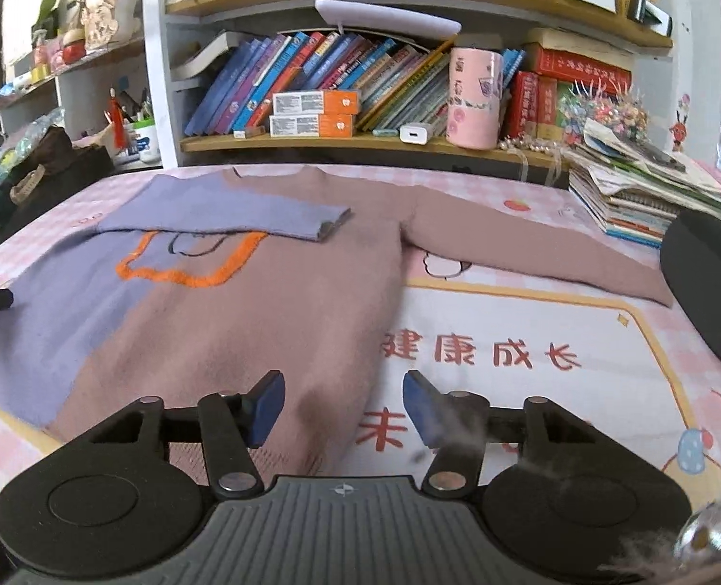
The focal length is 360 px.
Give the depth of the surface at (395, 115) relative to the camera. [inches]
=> 22.3 inches
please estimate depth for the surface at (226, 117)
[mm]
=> 607 millimeters
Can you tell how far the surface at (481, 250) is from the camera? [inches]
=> 12.4 inches
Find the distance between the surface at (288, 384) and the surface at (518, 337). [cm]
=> 15.1 centimeters
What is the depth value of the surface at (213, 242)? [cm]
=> 31.3 centimeters
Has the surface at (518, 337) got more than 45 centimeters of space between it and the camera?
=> no
